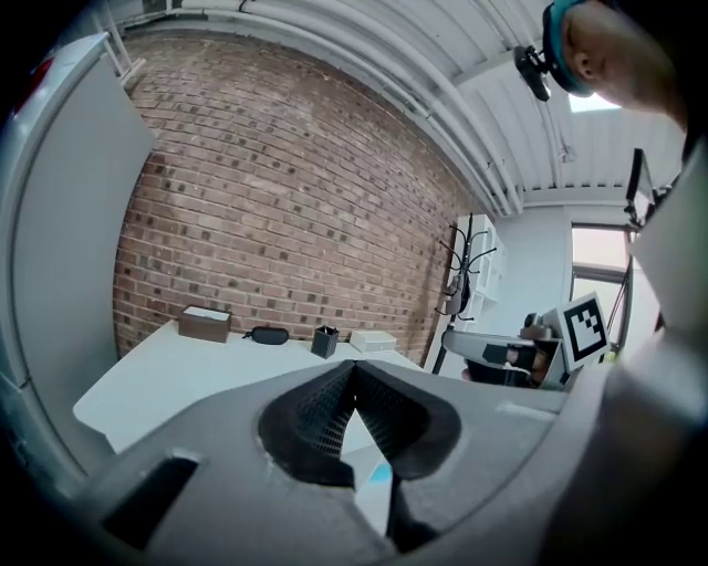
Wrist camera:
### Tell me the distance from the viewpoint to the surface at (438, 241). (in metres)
1.355

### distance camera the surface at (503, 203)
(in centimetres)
165.0

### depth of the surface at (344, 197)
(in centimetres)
87.2

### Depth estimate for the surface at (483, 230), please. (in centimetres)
116.5

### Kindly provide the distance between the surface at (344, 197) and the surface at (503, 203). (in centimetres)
222.7

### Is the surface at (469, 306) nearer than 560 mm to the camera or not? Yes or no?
No

